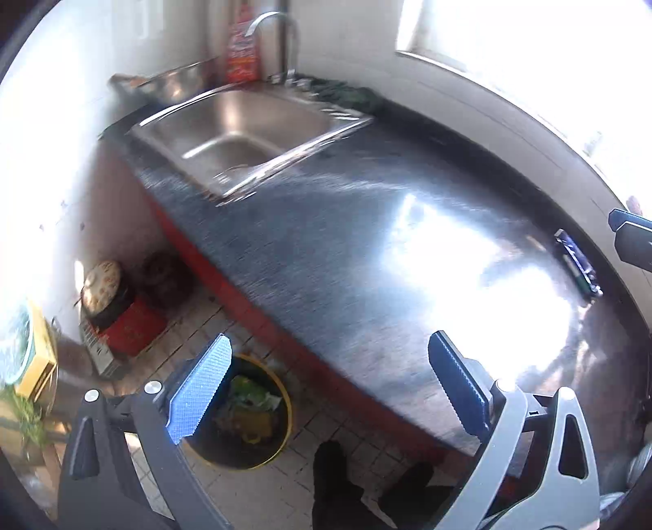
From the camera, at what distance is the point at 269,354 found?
0.932m

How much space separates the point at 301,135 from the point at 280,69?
0.274m

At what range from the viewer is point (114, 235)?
28.58 inches

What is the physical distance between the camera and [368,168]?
0.377 m

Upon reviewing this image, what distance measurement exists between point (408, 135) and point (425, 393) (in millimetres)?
493

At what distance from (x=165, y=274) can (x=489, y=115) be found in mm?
1160

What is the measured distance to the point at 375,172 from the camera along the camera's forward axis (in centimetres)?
37.3

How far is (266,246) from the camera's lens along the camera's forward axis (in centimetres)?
27.3

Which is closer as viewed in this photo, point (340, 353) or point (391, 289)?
point (340, 353)

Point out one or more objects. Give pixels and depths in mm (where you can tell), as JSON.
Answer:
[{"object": "red box", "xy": [138, 328], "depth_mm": 764}, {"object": "blue wrapper", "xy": [577, 265]}, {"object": "steel sink", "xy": [245, 126], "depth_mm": 654}, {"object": "red bottle", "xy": [243, 53]}]

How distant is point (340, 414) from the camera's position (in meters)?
0.818

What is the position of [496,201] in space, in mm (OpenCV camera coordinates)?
(319, -119, 385)

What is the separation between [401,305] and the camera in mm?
250

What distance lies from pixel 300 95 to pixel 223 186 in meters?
0.375

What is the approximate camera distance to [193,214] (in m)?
0.291

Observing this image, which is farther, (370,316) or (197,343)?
(197,343)

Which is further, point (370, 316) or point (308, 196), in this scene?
point (308, 196)

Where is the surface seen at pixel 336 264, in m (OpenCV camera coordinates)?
(0.010, 0.001, 0.269)
